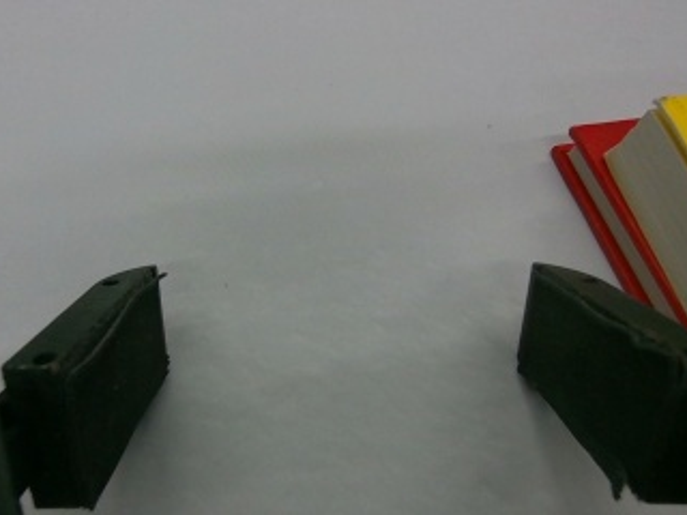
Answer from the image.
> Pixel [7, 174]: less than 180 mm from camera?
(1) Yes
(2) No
(1)
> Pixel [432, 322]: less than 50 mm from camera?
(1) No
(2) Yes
(1)
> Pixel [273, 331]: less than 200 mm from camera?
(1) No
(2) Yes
(2)
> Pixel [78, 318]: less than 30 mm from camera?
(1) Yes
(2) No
(2)
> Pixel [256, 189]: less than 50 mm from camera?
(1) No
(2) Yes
(1)
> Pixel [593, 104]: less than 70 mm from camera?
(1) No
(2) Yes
(1)
